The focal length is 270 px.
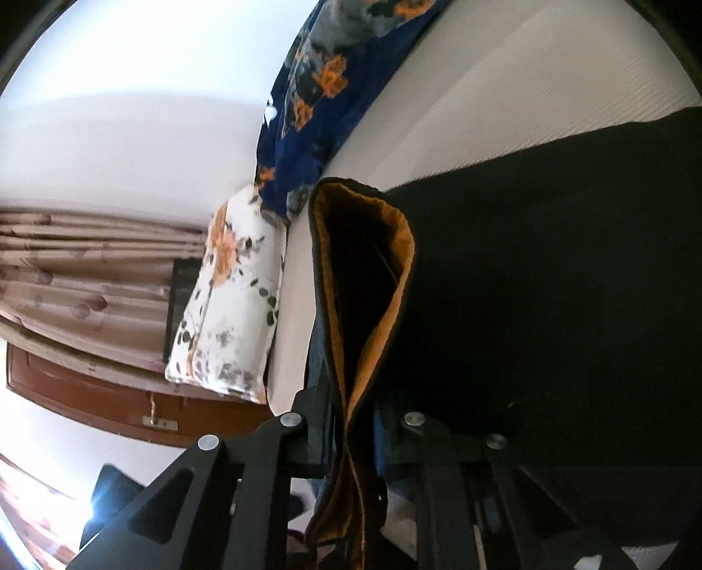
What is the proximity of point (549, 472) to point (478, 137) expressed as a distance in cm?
19.8

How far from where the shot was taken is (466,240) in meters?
0.150

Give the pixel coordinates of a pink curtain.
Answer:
[88, 263]

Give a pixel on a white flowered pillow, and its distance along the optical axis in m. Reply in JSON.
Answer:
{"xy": [228, 298], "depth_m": 0.658}

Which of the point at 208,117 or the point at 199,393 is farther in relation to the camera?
the point at 199,393

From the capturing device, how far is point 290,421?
7.7cm

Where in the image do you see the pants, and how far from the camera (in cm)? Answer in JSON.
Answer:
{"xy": [549, 263], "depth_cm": 10.2}

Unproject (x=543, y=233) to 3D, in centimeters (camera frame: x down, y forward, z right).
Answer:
(-3.2, 10.5, 9.5)

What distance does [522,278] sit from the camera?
115 millimetres

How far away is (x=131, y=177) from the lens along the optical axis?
0.664 meters

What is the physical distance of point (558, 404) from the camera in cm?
8.5

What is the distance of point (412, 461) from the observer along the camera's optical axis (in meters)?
0.064

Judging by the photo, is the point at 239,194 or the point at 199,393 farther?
the point at 199,393

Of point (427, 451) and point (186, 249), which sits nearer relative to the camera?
point (427, 451)

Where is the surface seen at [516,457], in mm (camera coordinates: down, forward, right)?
(45, 56, 48)

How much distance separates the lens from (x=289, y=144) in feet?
1.518

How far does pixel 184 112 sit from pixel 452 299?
0.765 metres

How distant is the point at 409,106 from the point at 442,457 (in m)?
0.322

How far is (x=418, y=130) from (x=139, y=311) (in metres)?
1.274

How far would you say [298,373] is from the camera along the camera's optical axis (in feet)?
1.439

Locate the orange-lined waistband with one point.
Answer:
(364,307)
